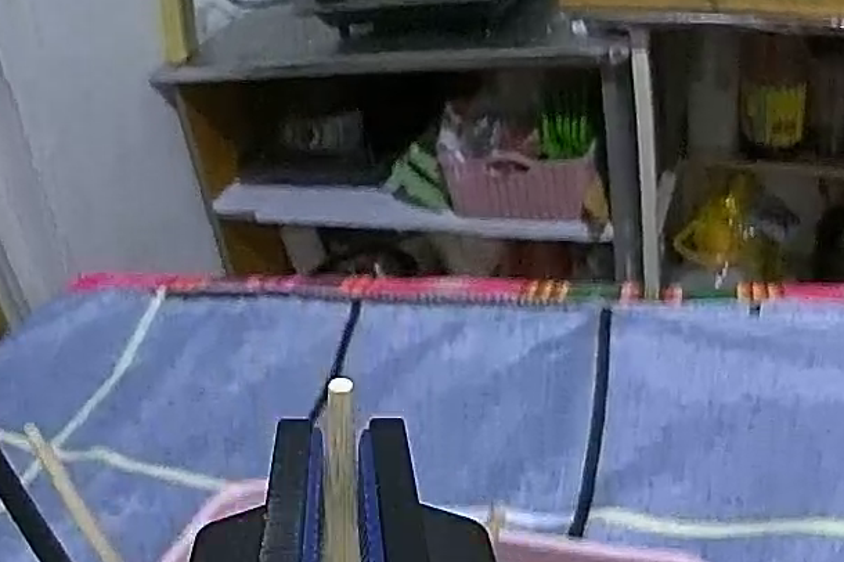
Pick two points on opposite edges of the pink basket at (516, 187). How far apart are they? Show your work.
Actual size: about 21.1 cm
Opposite edges: (447, 188), (591, 183)
Size in pixels = sqrt((591 - 447)^2 + (188 - 183)^2) = 144 px
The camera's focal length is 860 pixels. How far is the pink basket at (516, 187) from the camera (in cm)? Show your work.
Distance from the camera = focal length * actual size / size in pixels = 860 * 21.1 / 144 = 126.0 cm
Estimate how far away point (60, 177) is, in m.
1.22
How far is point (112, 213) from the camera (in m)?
1.31
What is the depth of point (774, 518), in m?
0.34
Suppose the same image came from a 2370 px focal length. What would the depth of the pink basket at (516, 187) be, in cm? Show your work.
Distance from the camera = focal length * actual size / size in pixels = 2370 * 21.1 / 144 = 347.3 cm
